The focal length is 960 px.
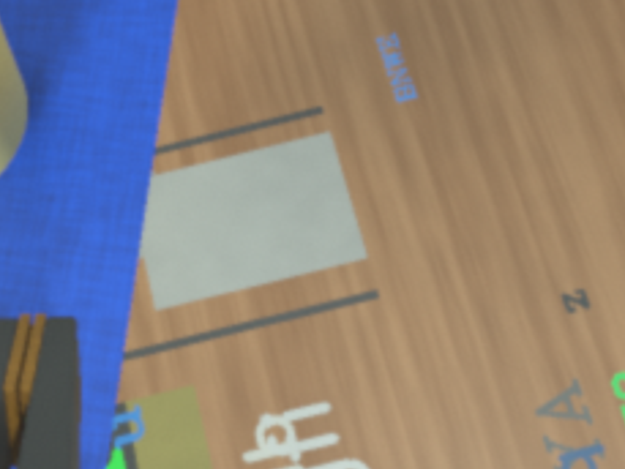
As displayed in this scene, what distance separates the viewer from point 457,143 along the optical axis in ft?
0.848

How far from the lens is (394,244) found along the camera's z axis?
0.252 metres

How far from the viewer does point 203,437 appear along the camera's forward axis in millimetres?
239

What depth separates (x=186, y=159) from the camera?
25.6 cm

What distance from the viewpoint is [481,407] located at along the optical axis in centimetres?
24.2
